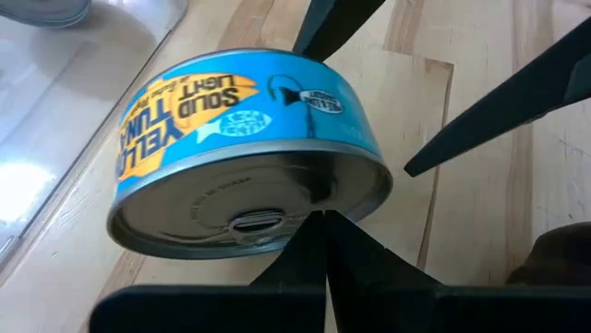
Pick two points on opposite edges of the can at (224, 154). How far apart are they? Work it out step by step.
Real size ≈ 6.4 cm
Edge pixels: (117, 171), (371, 132)
Size in pixels = sqrt((371 - 117)^2 + (171 - 132)^2) = 257 px
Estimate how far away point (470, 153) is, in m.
0.151
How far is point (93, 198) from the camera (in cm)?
14.8
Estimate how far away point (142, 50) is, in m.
0.191
